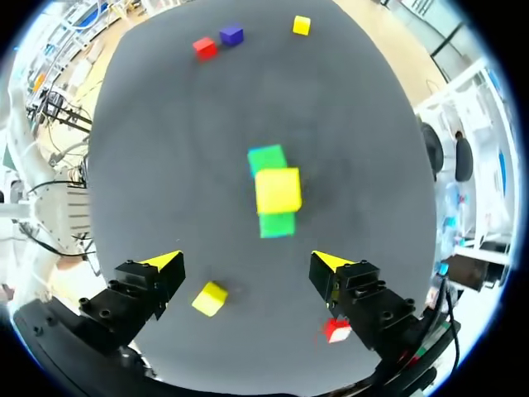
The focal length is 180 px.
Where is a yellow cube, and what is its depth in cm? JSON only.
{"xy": [278, 186], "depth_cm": 12.6}
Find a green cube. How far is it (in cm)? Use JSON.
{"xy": [263, 157], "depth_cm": 15.8}
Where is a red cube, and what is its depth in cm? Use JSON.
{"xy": [204, 47], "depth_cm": 20.3}
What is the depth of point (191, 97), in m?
0.229
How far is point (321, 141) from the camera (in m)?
0.212
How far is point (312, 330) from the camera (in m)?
0.199
